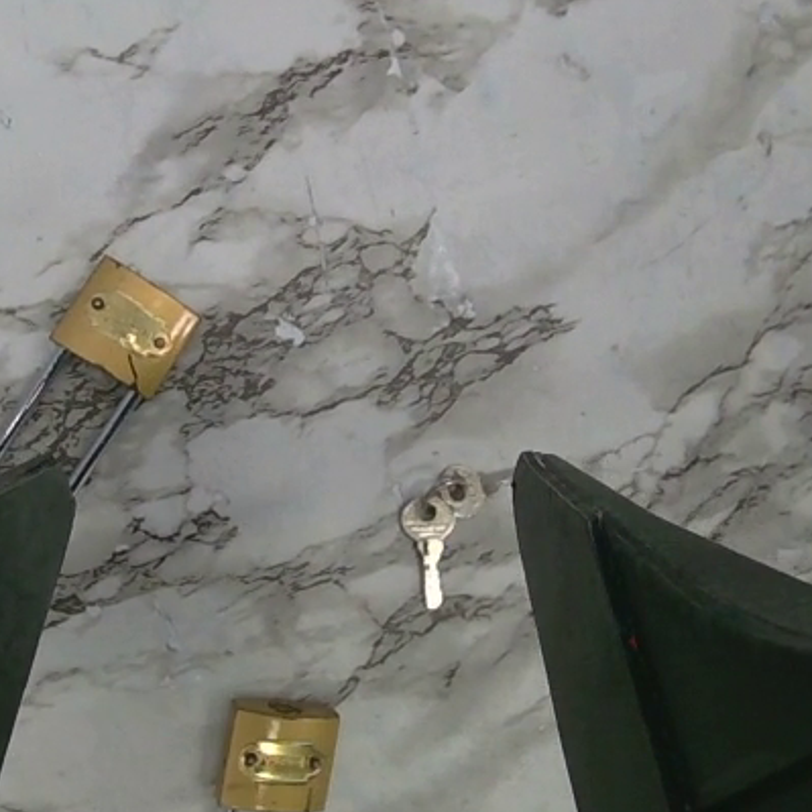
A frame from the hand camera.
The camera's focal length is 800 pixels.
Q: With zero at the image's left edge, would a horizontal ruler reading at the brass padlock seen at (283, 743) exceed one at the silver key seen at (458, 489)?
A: No.
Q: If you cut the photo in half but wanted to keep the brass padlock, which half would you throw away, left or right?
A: Right.
